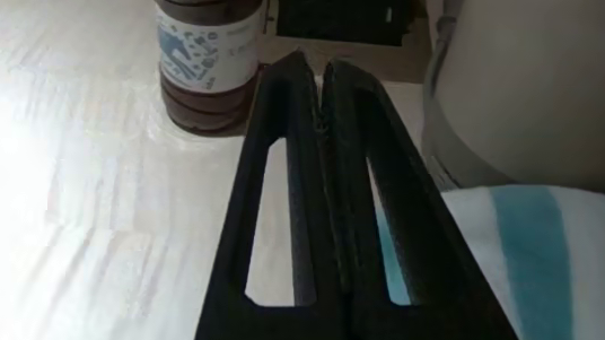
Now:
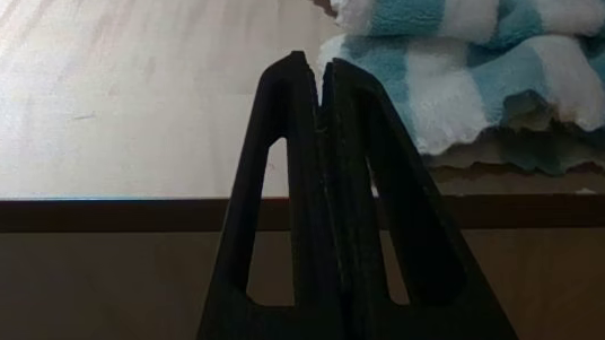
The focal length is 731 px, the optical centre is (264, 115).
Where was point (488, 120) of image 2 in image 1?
out of view
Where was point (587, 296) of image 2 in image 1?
out of view
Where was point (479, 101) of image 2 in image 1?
out of view
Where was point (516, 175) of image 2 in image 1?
out of view
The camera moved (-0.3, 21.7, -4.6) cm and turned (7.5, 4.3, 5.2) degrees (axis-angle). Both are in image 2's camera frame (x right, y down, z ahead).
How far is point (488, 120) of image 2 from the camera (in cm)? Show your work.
In image 1: out of view, so can't triangulate
Depth by eye ≈ 28.7 cm
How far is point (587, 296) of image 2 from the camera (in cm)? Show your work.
In image 1: out of view, so can't triangulate
Depth by eye ≈ 33.8 cm
